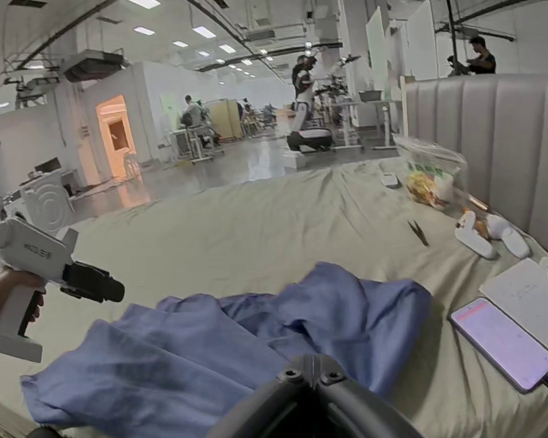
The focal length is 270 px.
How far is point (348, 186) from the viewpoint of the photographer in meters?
0.905

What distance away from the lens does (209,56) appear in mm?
6697

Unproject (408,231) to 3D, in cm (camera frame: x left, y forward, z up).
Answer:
(-30.0, 56.0, -2.6)

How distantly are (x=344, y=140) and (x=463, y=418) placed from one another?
465.5 cm

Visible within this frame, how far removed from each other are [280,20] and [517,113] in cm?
807.2

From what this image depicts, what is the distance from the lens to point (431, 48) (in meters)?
2.066

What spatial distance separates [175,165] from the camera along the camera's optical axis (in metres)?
6.158

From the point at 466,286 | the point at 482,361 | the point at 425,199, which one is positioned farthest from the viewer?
the point at 425,199

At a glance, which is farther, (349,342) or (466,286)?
(466,286)

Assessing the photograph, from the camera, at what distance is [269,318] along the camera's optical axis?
0.413m

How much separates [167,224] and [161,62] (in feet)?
25.319

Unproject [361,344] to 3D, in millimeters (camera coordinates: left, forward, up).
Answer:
(-109, 309, -159)

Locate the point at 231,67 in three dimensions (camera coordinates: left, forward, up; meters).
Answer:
(1.273, 6.778, 4.147)

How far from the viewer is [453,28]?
101.2 centimetres

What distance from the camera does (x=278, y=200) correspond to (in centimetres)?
91.4

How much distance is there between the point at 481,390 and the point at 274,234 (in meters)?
0.558

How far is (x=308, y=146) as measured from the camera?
4.107m

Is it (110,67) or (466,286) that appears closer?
(466,286)

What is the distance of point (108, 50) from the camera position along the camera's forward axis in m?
5.924

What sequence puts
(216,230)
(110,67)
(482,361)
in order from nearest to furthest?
(482,361) < (216,230) < (110,67)

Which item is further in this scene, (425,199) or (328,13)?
(328,13)

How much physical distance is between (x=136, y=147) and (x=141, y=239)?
23.342ft

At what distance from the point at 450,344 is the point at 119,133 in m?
8.337
